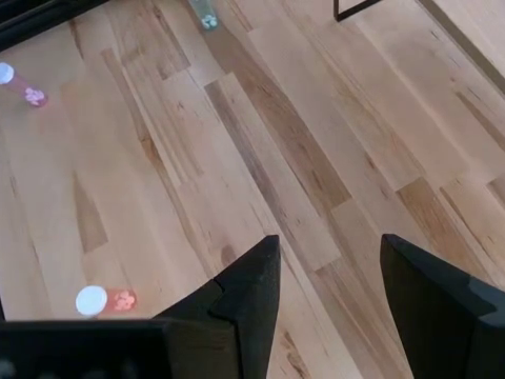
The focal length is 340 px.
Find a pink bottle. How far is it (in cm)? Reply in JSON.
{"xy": [3, 75], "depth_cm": 38.9}
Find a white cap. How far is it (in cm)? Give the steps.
Location: (92, 296)
Endpoints: (76, 301), (106, 301)
Span in pixels = 106 - 76 = 30 px
Actual span ≈ 2.8 cm
Distance = focal length × actual span / span in pixels = 340 × 2.8 / 30 = 31.7 cm
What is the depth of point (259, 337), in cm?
7.5
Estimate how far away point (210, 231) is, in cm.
38.6
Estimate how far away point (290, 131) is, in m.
0.42
